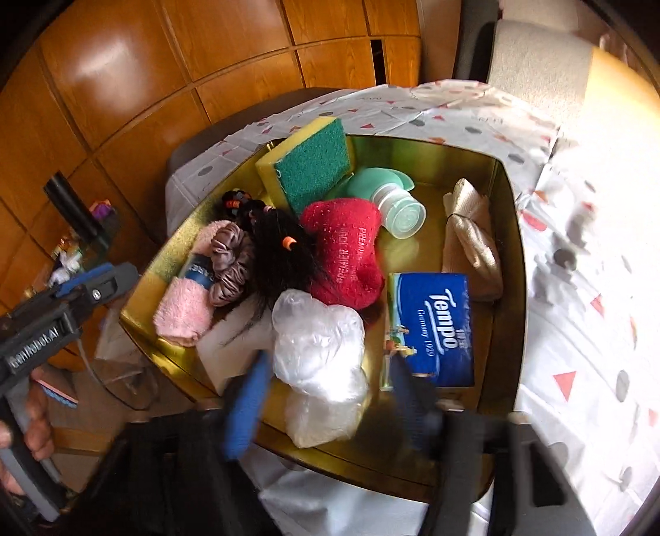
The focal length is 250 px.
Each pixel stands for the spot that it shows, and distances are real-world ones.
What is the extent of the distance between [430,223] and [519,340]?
0.14m

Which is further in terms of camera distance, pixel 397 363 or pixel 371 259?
pixel 371 259

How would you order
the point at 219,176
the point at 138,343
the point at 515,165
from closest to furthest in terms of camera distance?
the point at 138,343, the point at 515,165, the point at 219,176

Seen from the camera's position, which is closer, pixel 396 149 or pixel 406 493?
pixel 406 493

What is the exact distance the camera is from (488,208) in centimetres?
18.9

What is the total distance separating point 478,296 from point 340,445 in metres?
0.13

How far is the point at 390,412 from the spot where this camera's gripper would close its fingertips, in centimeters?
5.7

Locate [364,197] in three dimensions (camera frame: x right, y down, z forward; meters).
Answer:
(0.030, -0.075, 0.199)

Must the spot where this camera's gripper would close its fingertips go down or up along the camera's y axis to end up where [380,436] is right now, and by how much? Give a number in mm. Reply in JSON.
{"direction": "down", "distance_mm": 54}

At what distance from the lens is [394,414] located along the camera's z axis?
140 millimetres

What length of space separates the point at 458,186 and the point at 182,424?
0.786ft

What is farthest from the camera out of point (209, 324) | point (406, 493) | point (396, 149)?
point (396, 149)

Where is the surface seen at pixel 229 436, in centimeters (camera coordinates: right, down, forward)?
(-3.0, 4.5, 6.3)

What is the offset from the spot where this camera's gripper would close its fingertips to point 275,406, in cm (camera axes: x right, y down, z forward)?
(-3.7, 4.4, 2.7)

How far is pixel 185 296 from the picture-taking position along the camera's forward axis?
179mm

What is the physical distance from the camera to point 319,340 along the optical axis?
11.0cm

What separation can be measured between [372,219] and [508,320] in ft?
0.37

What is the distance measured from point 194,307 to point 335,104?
1.778ft

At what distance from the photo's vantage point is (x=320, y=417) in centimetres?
10.8

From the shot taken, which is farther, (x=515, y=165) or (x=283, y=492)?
(x=515, y=165)

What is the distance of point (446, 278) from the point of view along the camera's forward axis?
0.483 ft

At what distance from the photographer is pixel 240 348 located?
0.533ft

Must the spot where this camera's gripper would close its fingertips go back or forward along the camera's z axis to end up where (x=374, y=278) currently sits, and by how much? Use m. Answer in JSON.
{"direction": "forward", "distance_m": 0.034}

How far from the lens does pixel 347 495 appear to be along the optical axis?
4.65 inches

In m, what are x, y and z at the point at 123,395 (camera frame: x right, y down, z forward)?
(-0.592, 0.310, 0.506)

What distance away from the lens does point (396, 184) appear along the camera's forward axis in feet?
0.65

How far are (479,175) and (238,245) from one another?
0.23 meters
